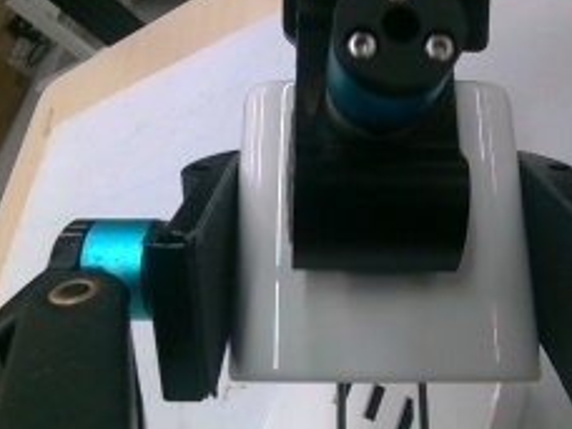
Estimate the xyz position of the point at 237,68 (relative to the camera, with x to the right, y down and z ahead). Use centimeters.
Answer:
(-3.6, -11.0, 41.0)

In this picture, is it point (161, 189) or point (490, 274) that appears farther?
point (161, 189)

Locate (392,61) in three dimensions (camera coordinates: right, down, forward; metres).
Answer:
(0.013, -0.019, 0.065)

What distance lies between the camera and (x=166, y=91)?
45.5 centimetres

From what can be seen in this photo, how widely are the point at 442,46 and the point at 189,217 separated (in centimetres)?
4.1

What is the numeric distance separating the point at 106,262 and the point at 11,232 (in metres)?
0.493

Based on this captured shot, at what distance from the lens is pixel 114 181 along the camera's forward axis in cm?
43.9

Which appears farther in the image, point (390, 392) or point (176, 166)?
point (176, 166)

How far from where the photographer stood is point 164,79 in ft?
1.541

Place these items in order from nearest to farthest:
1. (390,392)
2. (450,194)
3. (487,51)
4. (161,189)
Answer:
(450,194) < (390,392) < (487,51) < (161,189)

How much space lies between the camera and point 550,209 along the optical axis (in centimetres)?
8.0

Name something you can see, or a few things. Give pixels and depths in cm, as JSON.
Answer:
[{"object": "white USB charger", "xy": [377, 312], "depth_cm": 8.7}]

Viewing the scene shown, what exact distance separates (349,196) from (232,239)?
0.024m

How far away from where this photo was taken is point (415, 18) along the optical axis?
0.067 m

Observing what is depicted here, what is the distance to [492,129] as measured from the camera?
0.300ft

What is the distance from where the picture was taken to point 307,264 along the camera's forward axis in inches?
3.30

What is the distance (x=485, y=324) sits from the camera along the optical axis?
0.087 meters

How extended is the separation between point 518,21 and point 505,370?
24.9 cm
